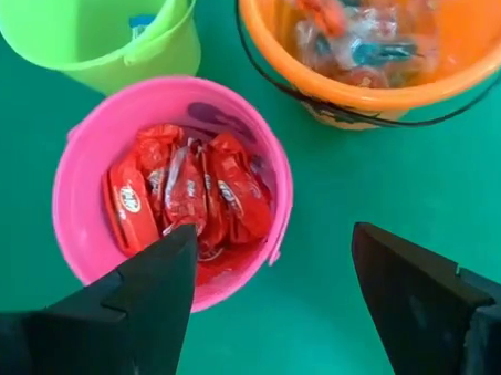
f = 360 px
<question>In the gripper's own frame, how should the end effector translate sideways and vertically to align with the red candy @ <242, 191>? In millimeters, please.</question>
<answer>15 millimeters left, 44 millimeters down</answer>
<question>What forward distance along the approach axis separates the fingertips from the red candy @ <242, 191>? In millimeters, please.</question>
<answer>around 142 millimeters</answer>
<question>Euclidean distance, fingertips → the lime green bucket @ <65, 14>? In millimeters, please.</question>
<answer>around 327 millimeters</answer>
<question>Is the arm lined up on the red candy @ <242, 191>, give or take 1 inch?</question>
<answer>no</answer>
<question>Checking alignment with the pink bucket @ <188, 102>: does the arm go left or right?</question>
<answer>left</answer>
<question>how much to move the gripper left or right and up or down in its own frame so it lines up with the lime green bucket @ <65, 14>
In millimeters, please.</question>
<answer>179 millimeters left, 80 millimeters up</answer>
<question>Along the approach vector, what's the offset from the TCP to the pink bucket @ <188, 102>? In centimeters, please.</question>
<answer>around 15.8 centimeters</answer>
